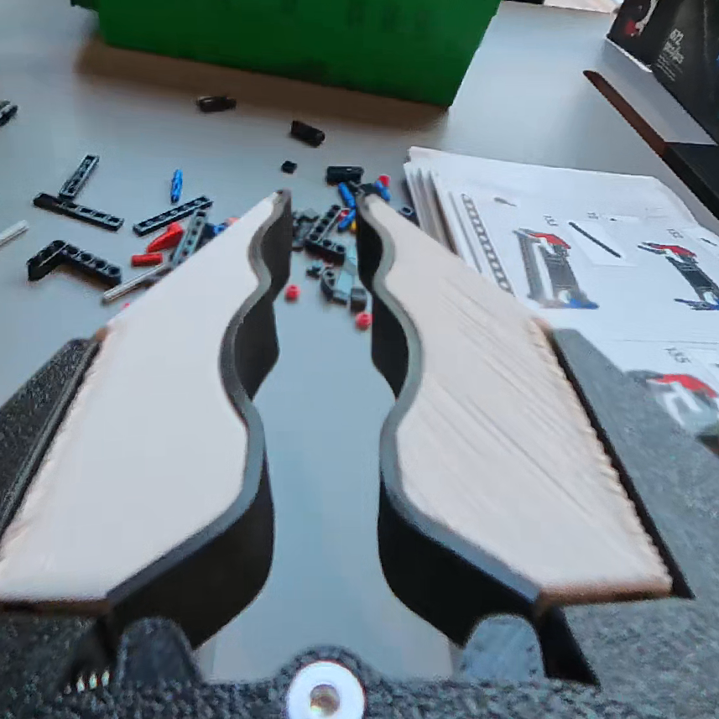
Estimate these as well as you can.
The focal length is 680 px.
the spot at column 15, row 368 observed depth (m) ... 0.28
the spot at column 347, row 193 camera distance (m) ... 0.40
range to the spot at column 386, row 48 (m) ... 0.46
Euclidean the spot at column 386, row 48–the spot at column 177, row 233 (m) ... 0.23
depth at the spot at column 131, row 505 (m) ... 0.07
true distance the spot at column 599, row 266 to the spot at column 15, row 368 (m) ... 0.30
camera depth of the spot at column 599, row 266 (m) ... 0.38
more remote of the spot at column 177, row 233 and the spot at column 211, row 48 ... spot at column 211, row 48
